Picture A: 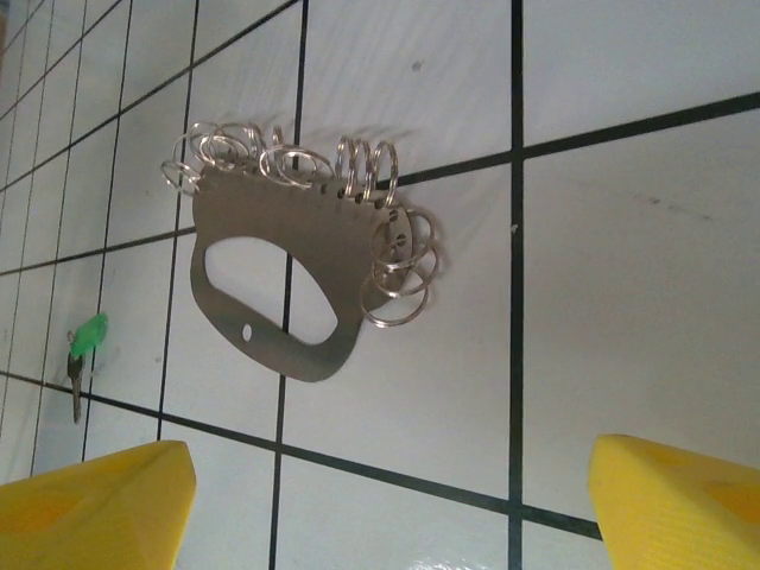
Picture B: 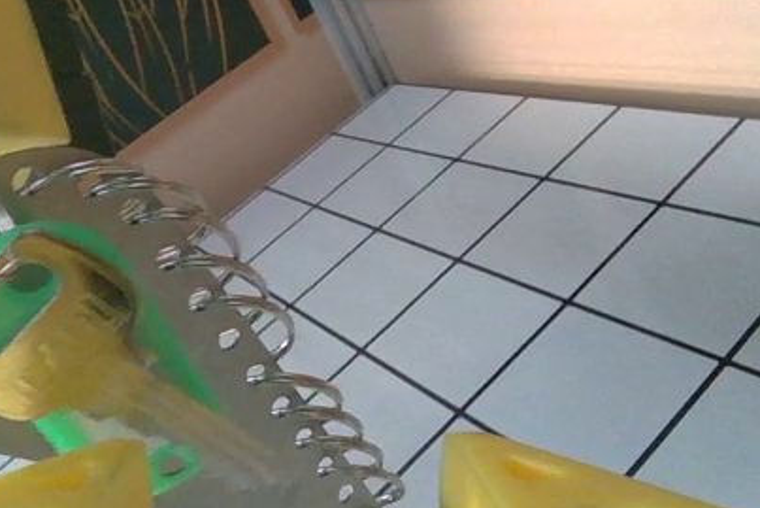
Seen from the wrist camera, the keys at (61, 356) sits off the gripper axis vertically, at 3 mm up.
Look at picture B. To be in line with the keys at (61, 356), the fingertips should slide 34 mm left.
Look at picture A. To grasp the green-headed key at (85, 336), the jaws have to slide left.
